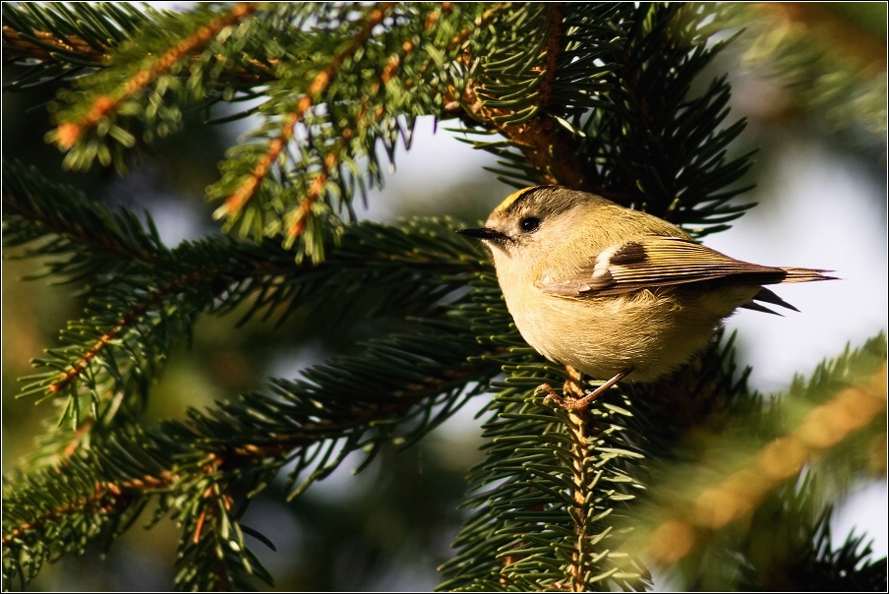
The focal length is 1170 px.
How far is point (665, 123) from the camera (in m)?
0.262
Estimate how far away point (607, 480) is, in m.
0.235
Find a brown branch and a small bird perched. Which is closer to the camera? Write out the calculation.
Brown branch: pixel (124, 326), depth ≈ 25.2 cm
Small bird perched: pixel (615, 283), depth ≈ 30.3 cm
Compare the depths: 25.2 < 30.3
Closer to the camera: brown branch
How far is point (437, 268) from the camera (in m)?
0.283
